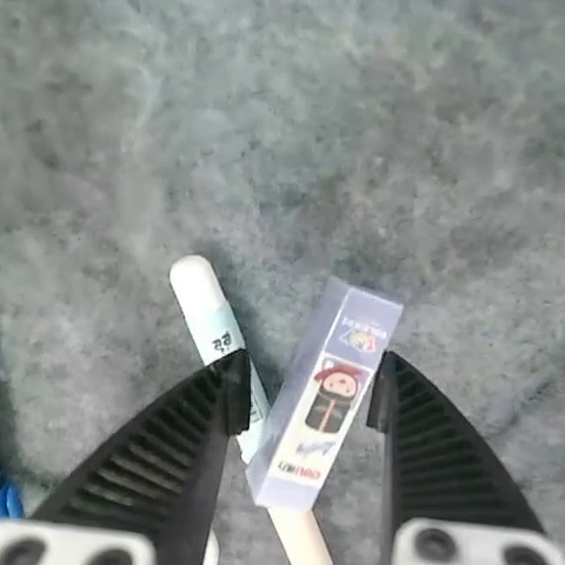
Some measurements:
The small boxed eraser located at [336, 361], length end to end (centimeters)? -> Estimated 6.4 cm.
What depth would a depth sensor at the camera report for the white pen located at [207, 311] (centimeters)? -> That's 14.1 cm.
